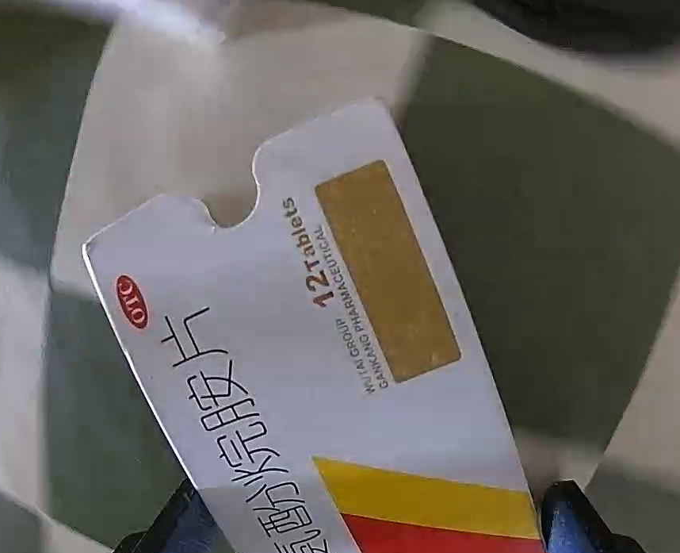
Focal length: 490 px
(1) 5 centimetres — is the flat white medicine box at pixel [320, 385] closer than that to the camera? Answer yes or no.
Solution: no
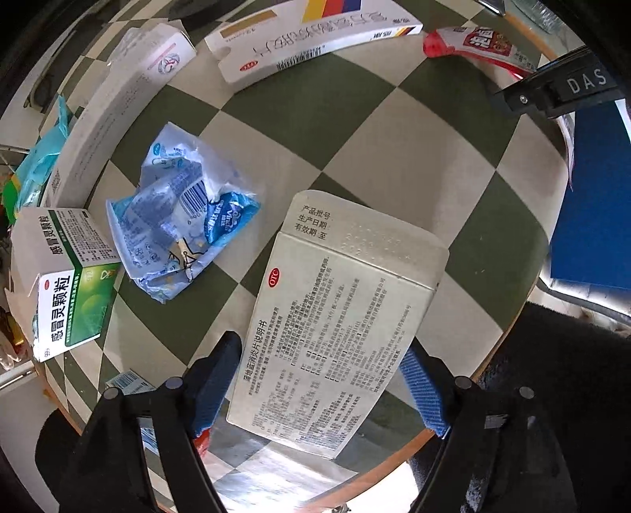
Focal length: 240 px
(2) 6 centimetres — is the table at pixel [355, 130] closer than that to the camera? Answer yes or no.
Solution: no
